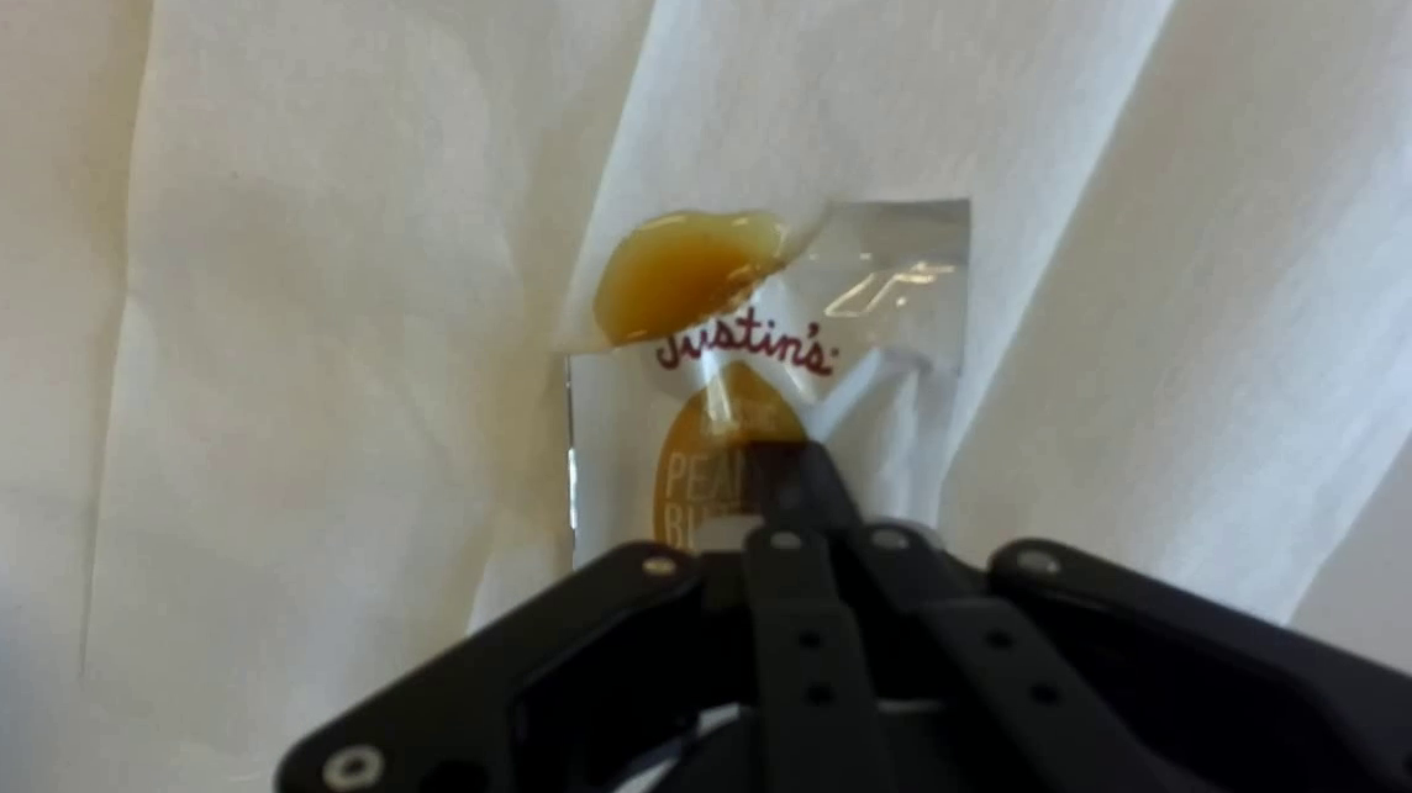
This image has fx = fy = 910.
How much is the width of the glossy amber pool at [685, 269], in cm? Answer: 2.0 cm.
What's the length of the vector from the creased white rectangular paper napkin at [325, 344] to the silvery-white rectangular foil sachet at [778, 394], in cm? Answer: 8.5 cm.
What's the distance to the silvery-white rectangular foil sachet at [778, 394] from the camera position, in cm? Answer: 15.8 cm.
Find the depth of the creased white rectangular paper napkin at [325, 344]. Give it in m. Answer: 0.171 m.
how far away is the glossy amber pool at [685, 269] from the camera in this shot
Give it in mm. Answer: 157 mm.
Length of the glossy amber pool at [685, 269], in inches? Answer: 1.4 in.
